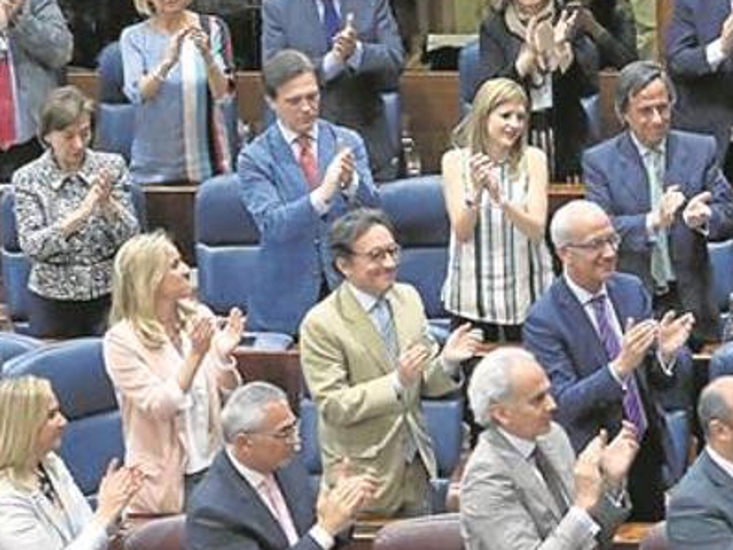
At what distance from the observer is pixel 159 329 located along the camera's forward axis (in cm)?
1547

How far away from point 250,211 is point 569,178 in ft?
5.77

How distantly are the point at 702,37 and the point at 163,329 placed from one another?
337 centimetres

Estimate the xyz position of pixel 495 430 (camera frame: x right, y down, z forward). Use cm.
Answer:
(25, 30, 1331)

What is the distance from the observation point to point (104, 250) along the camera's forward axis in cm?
1740

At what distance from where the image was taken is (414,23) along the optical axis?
68.5 feet

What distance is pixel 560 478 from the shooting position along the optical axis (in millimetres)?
13398

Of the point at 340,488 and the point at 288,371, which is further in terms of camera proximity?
the point at 288,371

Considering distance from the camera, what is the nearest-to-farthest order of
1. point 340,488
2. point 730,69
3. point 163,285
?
point 340,488 → point 163,285 → point 730,69

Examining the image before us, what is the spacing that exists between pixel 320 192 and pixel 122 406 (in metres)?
1.52

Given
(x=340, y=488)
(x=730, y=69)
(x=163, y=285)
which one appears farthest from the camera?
(x=730, y=69)

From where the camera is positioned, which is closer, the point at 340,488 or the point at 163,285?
the point at 340,488

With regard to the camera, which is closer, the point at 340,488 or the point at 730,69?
the point at 340,488

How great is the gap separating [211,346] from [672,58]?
3252mm

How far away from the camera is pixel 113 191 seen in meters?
17.3

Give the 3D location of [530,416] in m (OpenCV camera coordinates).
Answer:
(0.32, 0.27, 13.25)

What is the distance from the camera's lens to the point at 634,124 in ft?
55.5

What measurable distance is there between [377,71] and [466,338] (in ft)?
12.3

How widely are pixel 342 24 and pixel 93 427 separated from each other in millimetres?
3013

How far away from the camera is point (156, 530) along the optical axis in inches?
560

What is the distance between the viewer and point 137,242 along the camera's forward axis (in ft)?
50.7

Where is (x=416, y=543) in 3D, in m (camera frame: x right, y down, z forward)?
(0.10, 0.55, 14.06)

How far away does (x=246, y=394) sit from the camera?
13.2 metres
